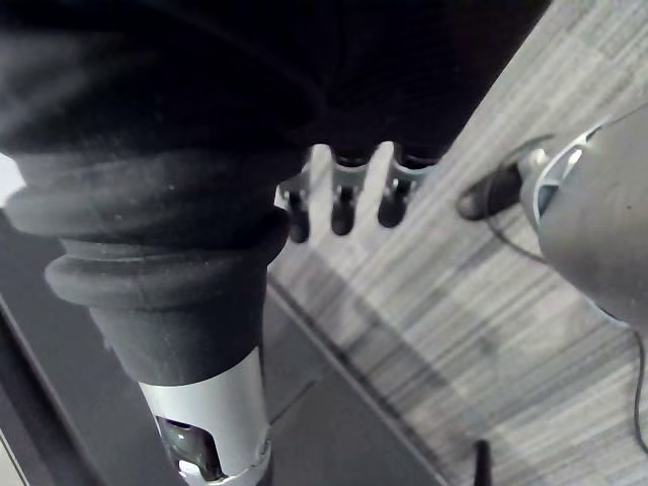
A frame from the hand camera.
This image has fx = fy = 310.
Of the surface at (218,376) and the surface at (606,76), the lower depth value goes to the surface at (218,376).
As the crow flies, the surface at (388,337) to the surface at (388,362) is 6.1 centimeters.
The distance from the camera to the surface at (388,337) comes out to 66.5 centimeters.
From the viewpoint of this photo, the surface at (179,456) is 7.2 centimeters away.
Of the two, the surface at (388,362) and the surface at (604,327), the farther is the surface at (388,362).
Measured in 3D, the distance from the surface at (218,376) to the surface at (581,46) is 63.5 centimeters.
From the look of it, the surface at (581,46) is 43.0 centimeters from the camera.
